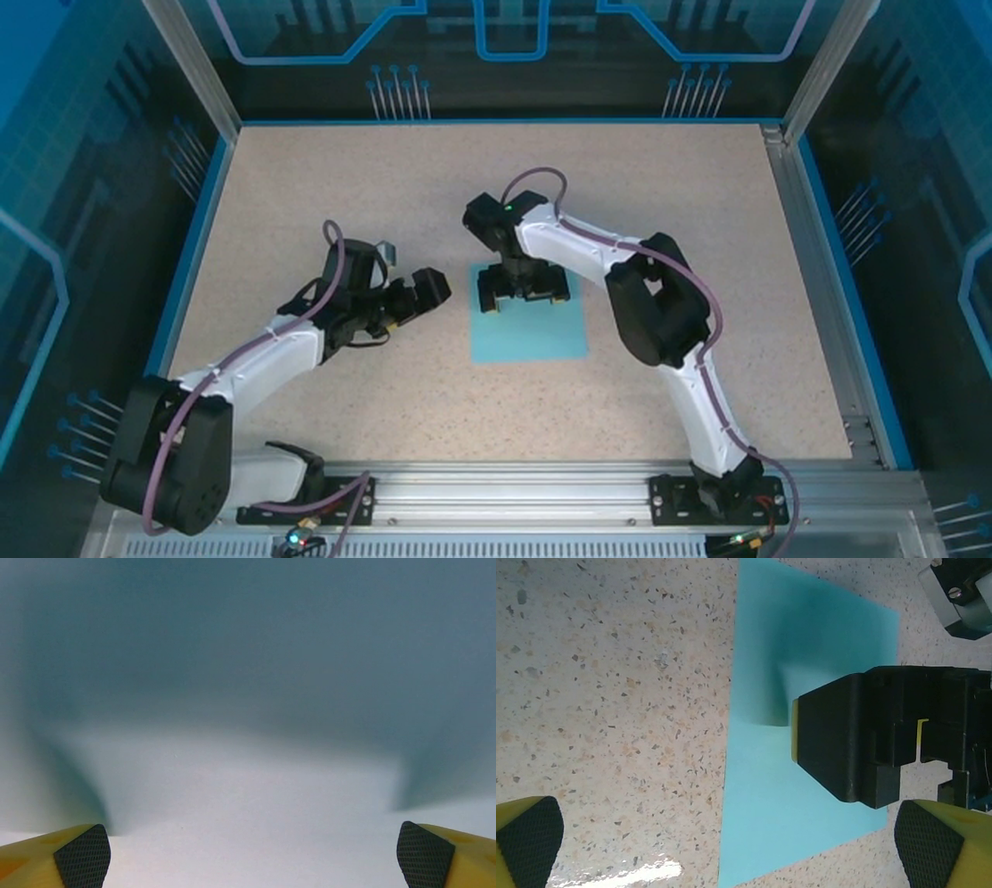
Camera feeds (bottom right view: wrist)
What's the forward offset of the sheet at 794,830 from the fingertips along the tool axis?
9.9 centimetres

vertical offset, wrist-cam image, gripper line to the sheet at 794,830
Down 12.0 centimetres

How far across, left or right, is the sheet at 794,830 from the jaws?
Right 4.6 centimetres

